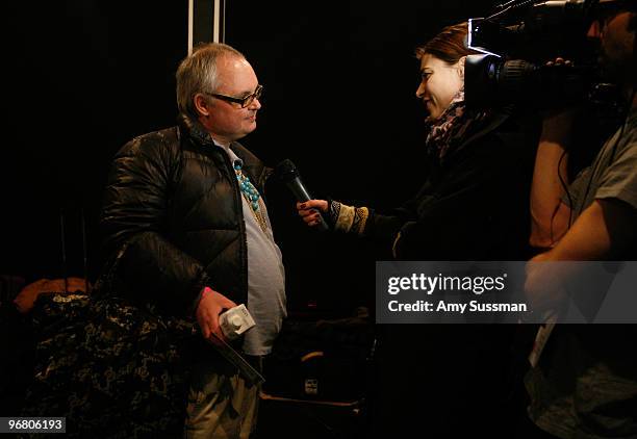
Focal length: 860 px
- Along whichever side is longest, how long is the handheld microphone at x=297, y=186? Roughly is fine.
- Taking its longest dimension, the handheld microphone at x=297, y=186 measures about 0.3 m.
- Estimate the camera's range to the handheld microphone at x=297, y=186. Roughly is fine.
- The range from the camera to the handheld microphone at x=297, y=186 is 3.0 m.
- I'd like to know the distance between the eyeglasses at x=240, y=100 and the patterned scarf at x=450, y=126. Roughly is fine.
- A string stretched from the eyeglasses at x=240, y=100 to the patterned scarf at x=450, y=126 would measure 0.7 m.
